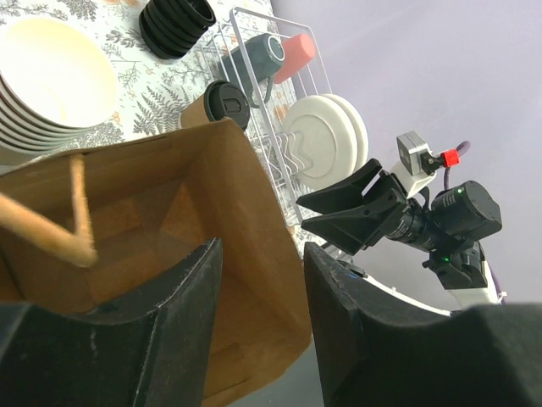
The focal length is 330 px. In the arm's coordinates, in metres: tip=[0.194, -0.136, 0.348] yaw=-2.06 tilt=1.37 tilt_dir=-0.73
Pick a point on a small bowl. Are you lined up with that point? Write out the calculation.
Small bowl: at (59, 74)
Going straight down, the gripper lands at: (17, 296)
Gap right in the image ≈ -0.059 m (measured parallel to the ground, though from here the point appears right of the landing spot)
Gap up in the image ≈ 0.150 m
Image right, in the arm's axes = (cos(yaw), sin(yaw)) = (cos(-2.06), sin(-2.06)) = (-0.470, -0.883)
Image up, in the arm's axes = (-sin(yaw), cos(yaw)) = (0.883, -0.470)
Move = gap right × image right + gap up × image up = -0.059 × (-0.470, -0.883) + 0.150 × (0.883, -0.470) = (0.160, -0.018) m
Goal = tip + move = (0.194, -0.136) + (0.160, -0.018) = (0.354, -0.154) m
Length of the move = √(0.160² + (-0.018)²) = 0.161 m
Lined up (within 0.02 m)? 0.161 ≥ 0.02, so no
